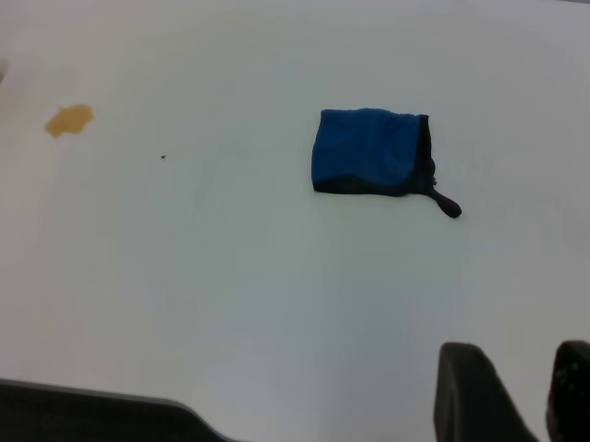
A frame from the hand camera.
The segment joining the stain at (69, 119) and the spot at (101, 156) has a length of 6.7 centimetres.
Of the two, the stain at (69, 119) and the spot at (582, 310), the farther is the stain at (69, 119).
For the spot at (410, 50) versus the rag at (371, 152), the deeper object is the spot at (410, 50).
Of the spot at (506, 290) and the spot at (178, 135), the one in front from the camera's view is the spot at (506, 290).
